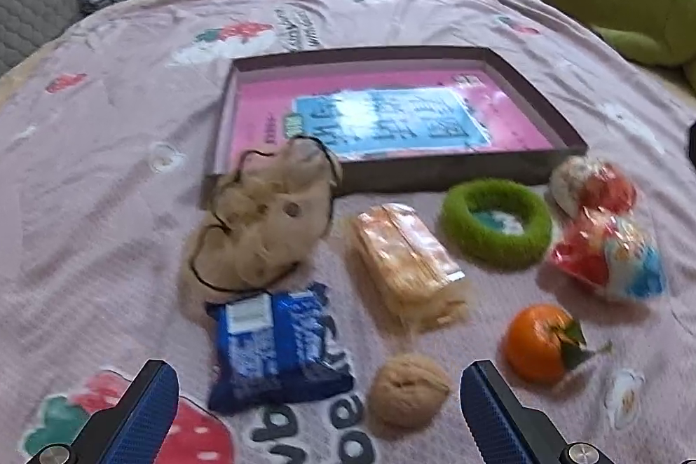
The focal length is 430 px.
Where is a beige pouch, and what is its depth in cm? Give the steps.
Pixel: (261, 219)
Endpoints: (235, 292), (301, 138)
Span in the image = √((301 - 235)² + (292 - 138)²) = 168 px
Actual span ≈ 9.8 cm
Distance from the camera = focal length · actual span / span in the image = 430 · 9.8 / 168 = 25.1 cm
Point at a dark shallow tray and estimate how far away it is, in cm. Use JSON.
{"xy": [562, 121], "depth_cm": 33.2}
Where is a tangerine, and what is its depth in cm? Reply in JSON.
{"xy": [537, 342], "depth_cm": 17.8}
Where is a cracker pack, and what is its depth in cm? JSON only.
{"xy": [404, 261], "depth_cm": 22.1}
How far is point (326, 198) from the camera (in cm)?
23.7
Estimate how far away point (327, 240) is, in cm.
27.4
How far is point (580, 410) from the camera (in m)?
0.171
